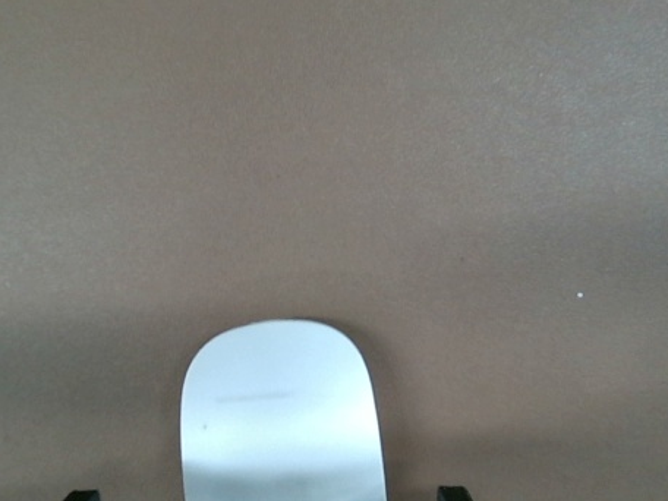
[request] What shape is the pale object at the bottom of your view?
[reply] It is a flat-looking shape with straight-ish sides and a rounded top.
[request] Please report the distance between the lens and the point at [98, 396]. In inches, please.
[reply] 6.7 inches from the camera.
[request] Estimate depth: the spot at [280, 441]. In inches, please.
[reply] The spot at [280, 441] sits about 6.3 inches away.
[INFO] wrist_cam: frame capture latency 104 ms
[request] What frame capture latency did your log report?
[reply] 104 ms
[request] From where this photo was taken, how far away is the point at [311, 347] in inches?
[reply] I'd say 6.4 inches.
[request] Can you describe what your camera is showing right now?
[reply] I see a smooth, shiny white or silver object with a rounded end on a plain brown surface, with two small dark tips at the bottom edge.
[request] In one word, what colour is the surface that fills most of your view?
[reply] Brown
